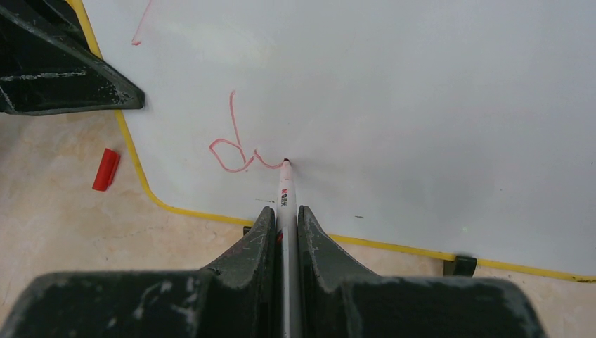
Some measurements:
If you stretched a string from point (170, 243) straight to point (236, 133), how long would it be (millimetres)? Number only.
138
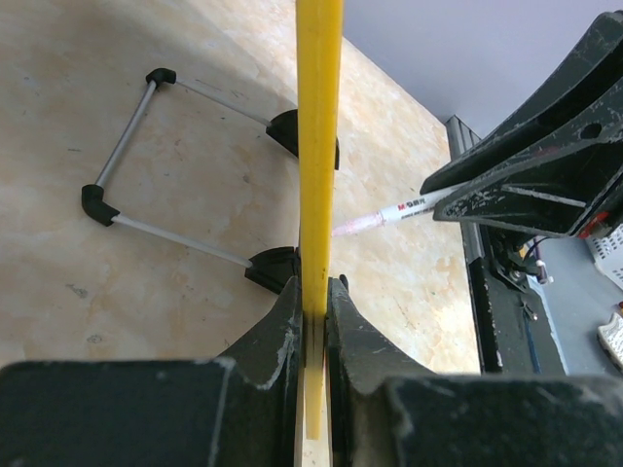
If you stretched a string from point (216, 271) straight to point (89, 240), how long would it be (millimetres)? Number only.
73
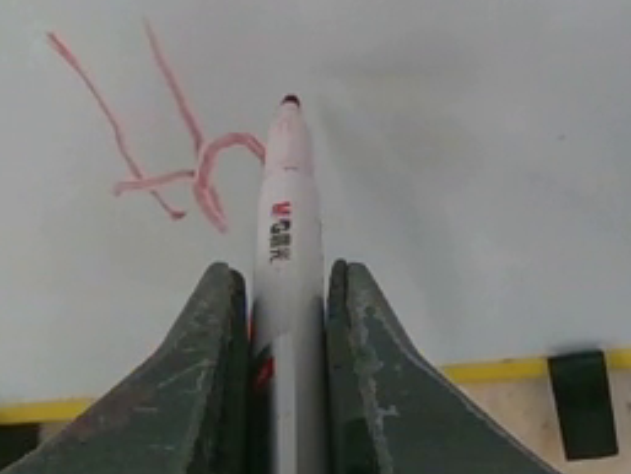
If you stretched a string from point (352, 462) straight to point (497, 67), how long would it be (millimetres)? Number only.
134
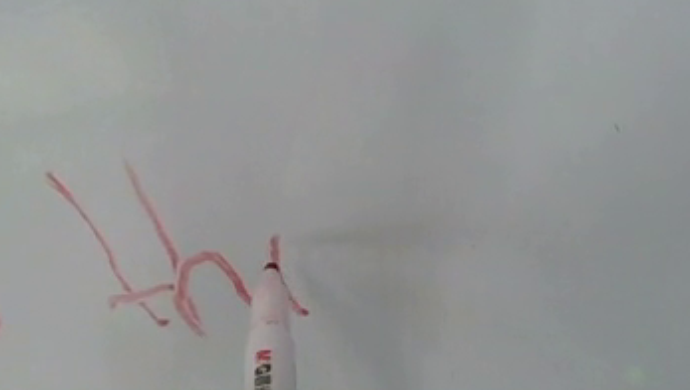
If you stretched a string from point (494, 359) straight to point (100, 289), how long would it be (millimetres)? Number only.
107
